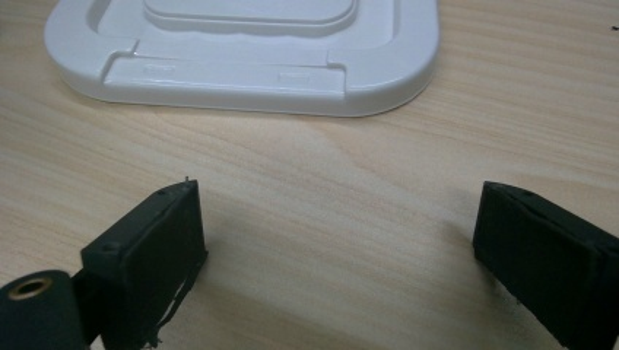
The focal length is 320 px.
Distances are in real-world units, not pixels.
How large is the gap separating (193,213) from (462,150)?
0.095 m

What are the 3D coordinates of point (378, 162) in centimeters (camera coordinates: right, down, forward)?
(2.5, -0.4, 11.5)

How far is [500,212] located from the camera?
0.078m

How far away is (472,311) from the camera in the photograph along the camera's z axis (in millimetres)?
91

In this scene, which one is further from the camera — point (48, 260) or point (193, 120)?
point (193, 120)

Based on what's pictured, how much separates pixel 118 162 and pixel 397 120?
0.348ft

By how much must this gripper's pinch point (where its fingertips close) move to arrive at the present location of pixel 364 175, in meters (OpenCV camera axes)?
(0.011, -0.006, 0.000)

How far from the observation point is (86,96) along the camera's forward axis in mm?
131

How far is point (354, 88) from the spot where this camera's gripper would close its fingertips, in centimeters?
3.9

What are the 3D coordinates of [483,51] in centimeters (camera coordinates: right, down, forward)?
(7.9, -5.5, 14.2)

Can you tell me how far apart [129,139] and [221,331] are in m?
0.079

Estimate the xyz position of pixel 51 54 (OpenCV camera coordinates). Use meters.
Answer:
(-0.102, -0.048, 0.125)

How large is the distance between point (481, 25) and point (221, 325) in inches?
6.60

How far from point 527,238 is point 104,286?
86 millimetres

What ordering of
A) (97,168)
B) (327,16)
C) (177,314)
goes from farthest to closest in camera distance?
(327,16) → (97,168) → (177,314)

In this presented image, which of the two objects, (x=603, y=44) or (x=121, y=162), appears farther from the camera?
(x=603, y=44)

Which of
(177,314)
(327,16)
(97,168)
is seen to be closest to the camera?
(177,314)

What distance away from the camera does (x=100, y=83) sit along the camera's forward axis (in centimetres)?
12.1

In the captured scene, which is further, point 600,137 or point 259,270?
point 600,137

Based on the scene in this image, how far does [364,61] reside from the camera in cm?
12.1

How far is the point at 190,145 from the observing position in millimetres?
119

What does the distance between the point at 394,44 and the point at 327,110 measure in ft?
0.127

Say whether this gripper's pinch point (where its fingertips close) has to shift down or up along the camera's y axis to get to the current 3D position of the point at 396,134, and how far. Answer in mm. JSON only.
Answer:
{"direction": "up", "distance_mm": 22}

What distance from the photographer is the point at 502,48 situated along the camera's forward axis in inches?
5.61

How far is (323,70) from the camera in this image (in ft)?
0.399

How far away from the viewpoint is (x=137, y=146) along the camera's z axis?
11.9 cm

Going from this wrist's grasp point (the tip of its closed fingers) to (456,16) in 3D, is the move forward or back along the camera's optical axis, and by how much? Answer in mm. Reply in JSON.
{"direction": "forward", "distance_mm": 41}
